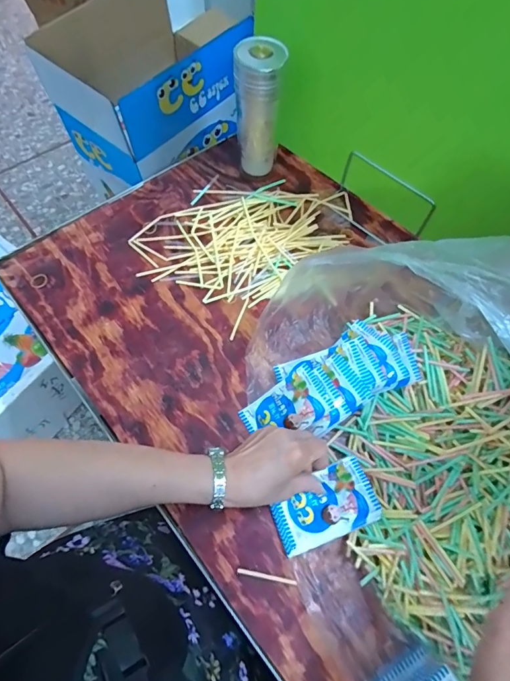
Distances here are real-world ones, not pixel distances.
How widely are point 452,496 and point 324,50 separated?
0.705 m

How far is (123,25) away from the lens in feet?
2.450

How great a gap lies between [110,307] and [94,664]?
419 millimetres

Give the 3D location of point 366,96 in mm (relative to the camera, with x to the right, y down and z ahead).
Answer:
(215, -470, 773)

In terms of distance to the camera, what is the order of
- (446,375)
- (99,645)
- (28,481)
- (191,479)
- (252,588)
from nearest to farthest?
(99,645) < (28,481) < (191,479) < (252,588) < (446,375)

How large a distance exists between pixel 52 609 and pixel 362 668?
0.321 meters

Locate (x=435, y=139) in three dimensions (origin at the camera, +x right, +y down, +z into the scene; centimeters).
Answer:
(38.8, -43.1, 86.2)

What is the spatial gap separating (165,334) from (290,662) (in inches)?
15.39

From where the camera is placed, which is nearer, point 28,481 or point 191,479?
point 28,481

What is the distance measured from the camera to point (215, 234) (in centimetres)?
60.8

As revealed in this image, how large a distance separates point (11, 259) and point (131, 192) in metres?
0.203

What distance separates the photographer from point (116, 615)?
1.073 feet

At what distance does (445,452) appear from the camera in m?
0.428

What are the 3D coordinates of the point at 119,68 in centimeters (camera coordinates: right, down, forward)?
(-27.7, -55.8, 83.4)

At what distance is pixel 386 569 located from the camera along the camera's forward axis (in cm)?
41.4

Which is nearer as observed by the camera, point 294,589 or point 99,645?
point 99,645

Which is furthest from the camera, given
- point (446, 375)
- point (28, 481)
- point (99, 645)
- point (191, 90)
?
point (191, 90)

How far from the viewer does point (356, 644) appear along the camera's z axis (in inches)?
15.88

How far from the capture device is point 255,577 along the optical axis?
0.429m

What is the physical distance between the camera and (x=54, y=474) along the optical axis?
353 millimetres

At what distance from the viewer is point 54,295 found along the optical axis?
22.72 inches

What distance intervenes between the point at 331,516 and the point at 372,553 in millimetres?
53

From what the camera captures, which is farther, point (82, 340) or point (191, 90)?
point (191, 90)
